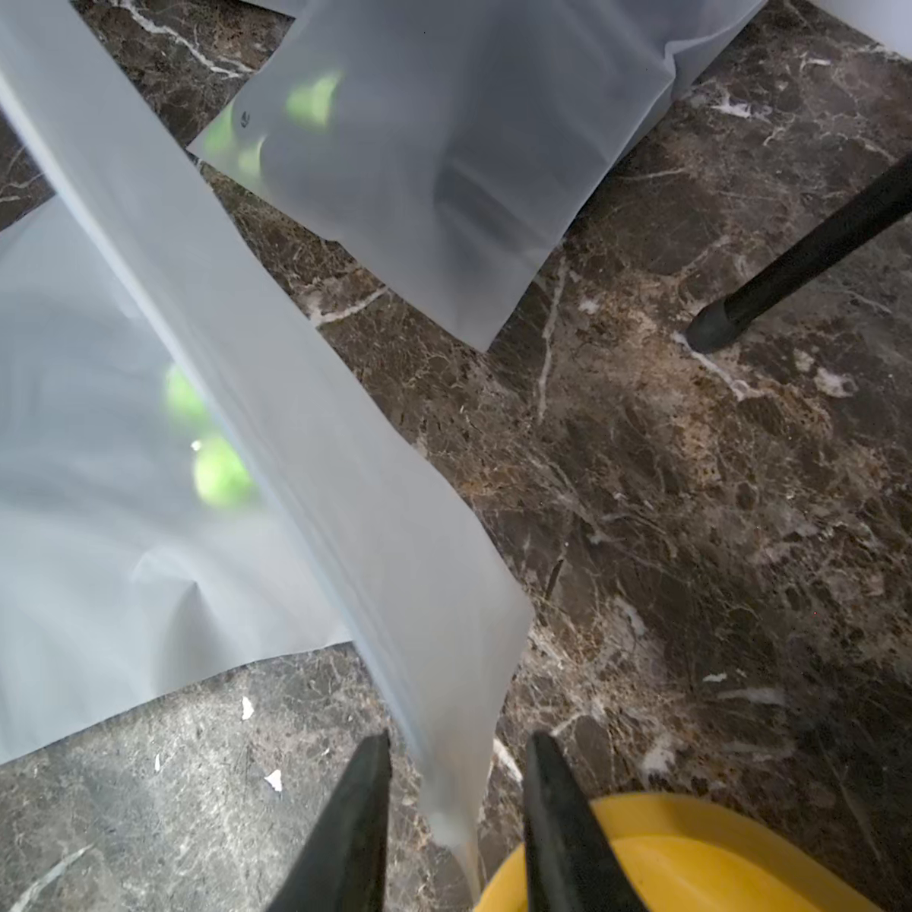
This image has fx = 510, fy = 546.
In image space from the wrist cam, does the gripper go up or down toward the yellow bin located at (x=709, y=859)?
down
Which way, and how far, should the hand shift sideways to be centered on the yellow bin located at (x=709, y=859)? In millimetres, please. Digits only. Use signs: + is left.
-61
Project the fingertip-to-yellow bin located at (x=709, y=859) vector onto the approach axis: how long is it? In millimetres, please. Digits only.
6
